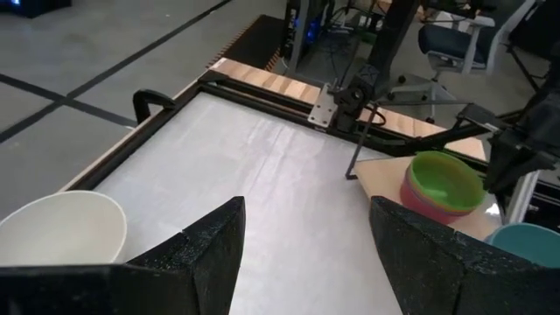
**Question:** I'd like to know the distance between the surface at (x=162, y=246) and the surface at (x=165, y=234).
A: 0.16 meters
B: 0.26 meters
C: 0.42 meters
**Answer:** C: 0.42 meters

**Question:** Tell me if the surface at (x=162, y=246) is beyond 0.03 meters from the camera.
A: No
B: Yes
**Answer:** B: Yes

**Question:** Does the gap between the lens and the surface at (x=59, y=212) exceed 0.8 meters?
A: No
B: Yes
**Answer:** A: No

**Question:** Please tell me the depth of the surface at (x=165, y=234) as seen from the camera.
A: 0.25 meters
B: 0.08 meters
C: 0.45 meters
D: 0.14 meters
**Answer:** C: 0.45 meters

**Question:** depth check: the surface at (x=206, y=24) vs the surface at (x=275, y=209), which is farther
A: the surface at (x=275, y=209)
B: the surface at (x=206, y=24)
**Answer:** B: the surface at (x=206, y=24)

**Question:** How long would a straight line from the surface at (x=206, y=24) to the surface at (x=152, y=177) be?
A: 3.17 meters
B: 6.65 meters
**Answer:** A: 3.17 meters

